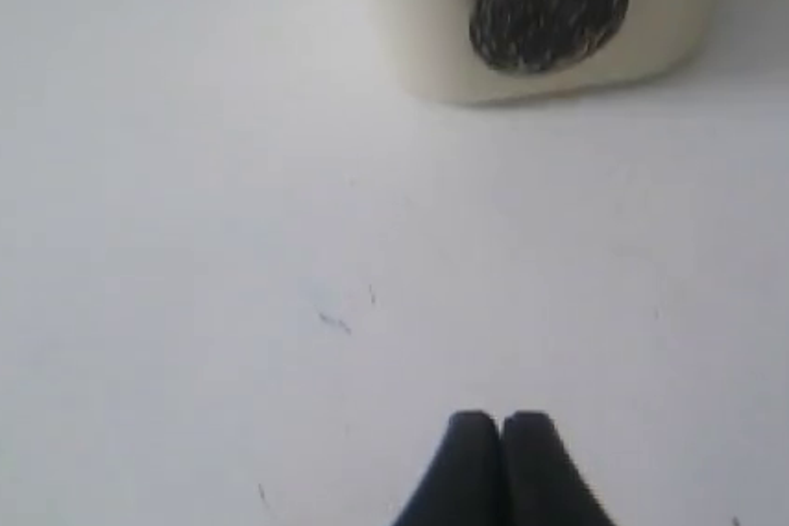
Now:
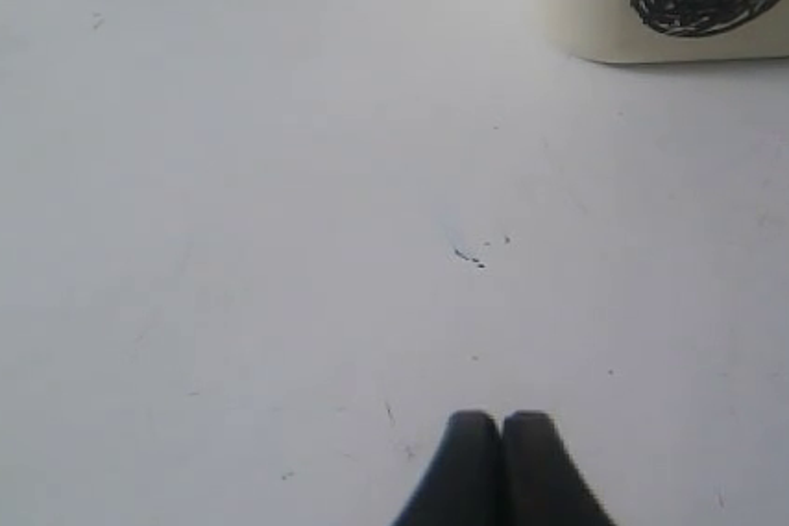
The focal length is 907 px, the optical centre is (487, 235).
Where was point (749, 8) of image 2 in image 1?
[588, 43]
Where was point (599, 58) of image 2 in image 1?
[453, 100]
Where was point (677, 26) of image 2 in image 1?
[522, 66]
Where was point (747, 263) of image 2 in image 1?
[601, 299]
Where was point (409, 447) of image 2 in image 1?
out of view
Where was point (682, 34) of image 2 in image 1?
[528, 72]
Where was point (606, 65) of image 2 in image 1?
[461, 106]
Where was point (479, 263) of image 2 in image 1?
[347, 328]
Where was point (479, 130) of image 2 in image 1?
[342, 185]
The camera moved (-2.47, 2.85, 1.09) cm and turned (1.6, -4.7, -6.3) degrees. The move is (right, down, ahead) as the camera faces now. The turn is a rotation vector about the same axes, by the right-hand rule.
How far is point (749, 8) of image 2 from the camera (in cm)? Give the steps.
In image 1: (588, 43)
Lens distortion: small
With the camera's turn undone = (588, 43) rotated by (-1.6, 4.7, 6.3) degrees = (683, 83)
Parallax in y = 83 - 8 = 75 px
Pixels from centre = 83 - 235 = -152 px
Depth = (focal length * move down - pixels from centre * move ahead) / parallax = (907 * 2.85 - (-152) * 1.09) / 75 = (2584.95 - (-165.68)) / 75 = 2750.63 / 75 = 36.7 cm
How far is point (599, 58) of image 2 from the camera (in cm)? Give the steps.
In image 1: (453, 100)
Lens distortion: small
With the camera's turn undone = (453, 100) rotated by (-1.6, 4.7, 6.3) degrees = (541, 127)
Parallax in y = 127 - 58 = 69 px
Pixels from centre = 127 - 235 = -108 px
Depth = (focal length * move down - pixels from centre * move ahead) / parallax = (907 * 2.85 - (-108) * 1.09) / 69 = (2584.95 - (-117.72)) / 69 = 2702.67 / 69 = 39.2 cm
